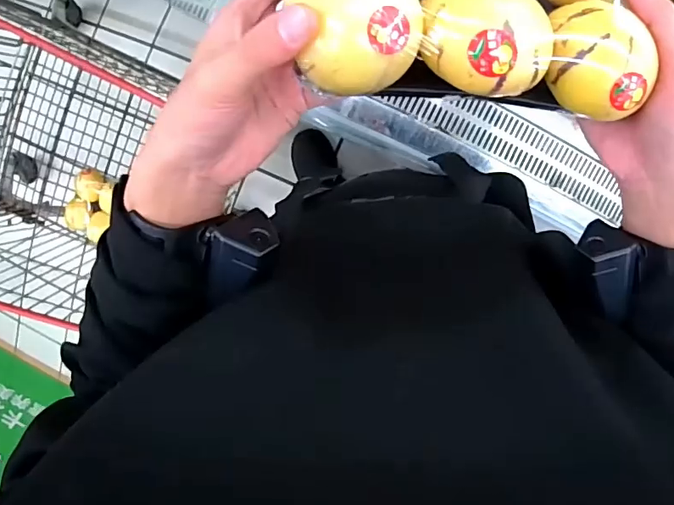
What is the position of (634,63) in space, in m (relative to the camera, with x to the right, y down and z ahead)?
(0.136, -0.090, 0.202)

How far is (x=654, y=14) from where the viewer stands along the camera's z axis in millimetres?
201

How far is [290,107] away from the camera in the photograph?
278 mm

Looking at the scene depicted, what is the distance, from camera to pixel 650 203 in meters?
0.255

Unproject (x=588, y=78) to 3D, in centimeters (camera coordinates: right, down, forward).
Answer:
(11.5, -8.2, 21.2)

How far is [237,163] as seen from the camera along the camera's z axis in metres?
0.271

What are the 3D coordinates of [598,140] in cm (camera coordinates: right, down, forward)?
(14.7, -6.5, 26.5)

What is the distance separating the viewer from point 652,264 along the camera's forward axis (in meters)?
0.269

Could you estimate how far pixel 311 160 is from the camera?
4.691 ft

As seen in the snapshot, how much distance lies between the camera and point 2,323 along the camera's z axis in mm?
1603

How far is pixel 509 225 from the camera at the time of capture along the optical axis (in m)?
0.347

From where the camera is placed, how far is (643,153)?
0.789 ft
